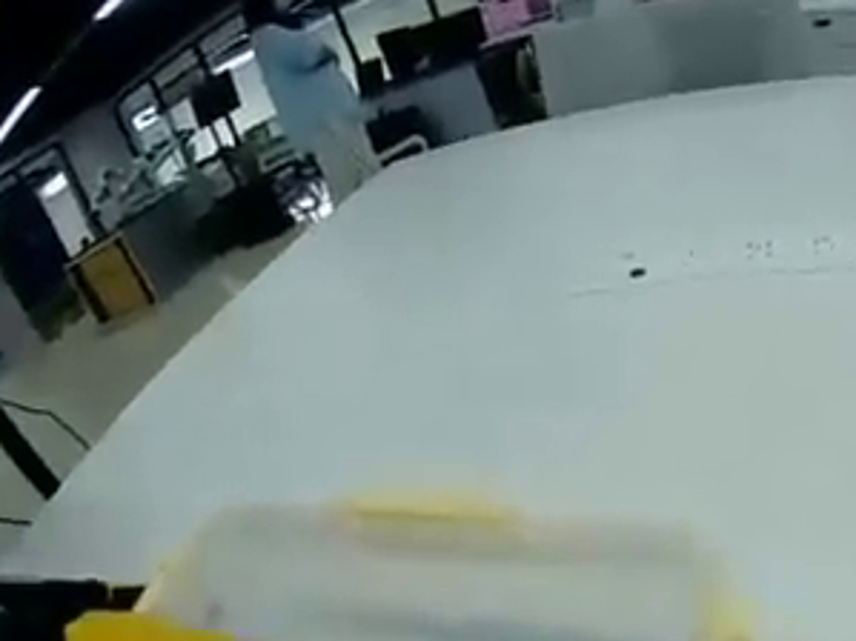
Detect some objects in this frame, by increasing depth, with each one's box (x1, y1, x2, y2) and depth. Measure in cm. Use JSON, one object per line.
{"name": "computer monitor", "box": [189, 74, 240, 123], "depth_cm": 367.7}
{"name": "computer monitor", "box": [378, 9, 487, 83], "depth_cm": 392.0}

